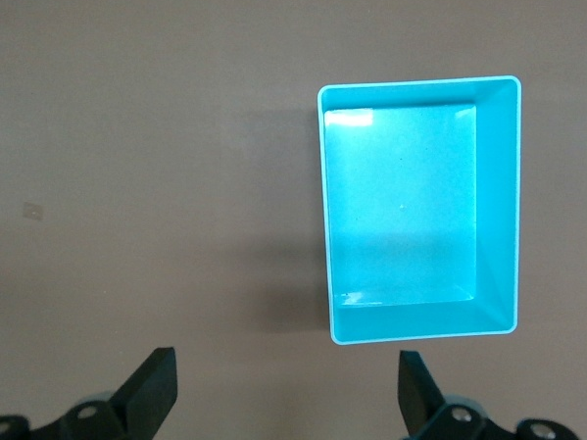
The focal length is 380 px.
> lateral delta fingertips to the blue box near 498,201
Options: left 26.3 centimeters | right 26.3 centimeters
right 26.3 centimeters
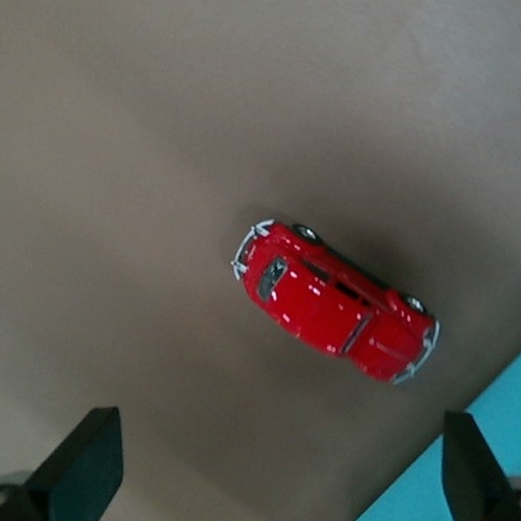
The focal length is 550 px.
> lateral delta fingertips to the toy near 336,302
right 1.8 centimeters
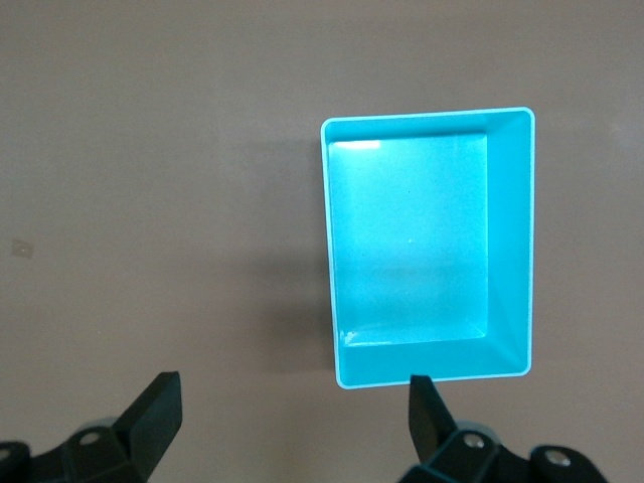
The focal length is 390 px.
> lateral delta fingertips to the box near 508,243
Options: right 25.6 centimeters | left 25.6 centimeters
right 25.6 centimeters
